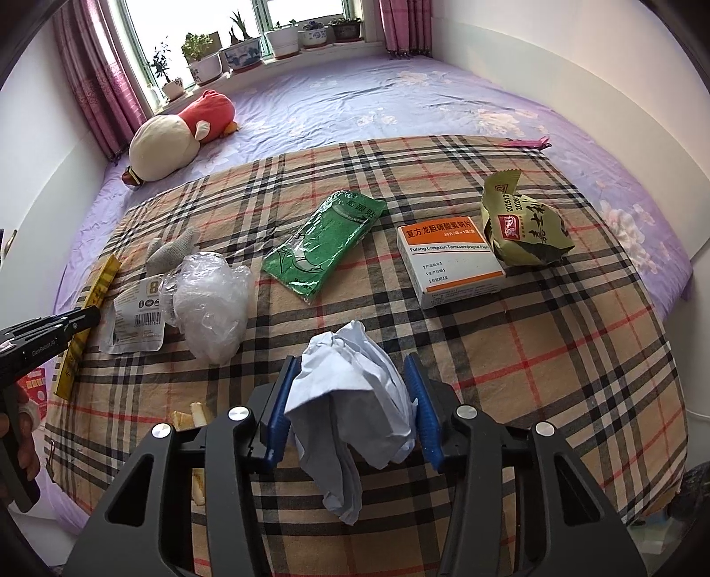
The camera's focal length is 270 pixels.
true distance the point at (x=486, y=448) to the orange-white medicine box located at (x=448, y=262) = 10.1 centimetres.
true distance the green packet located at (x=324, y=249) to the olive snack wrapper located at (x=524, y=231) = 11.7 centimetres.
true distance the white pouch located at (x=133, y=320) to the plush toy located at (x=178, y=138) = 96.3 centimetres.
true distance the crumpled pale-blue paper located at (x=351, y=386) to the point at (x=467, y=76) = 162.7 centimetres.
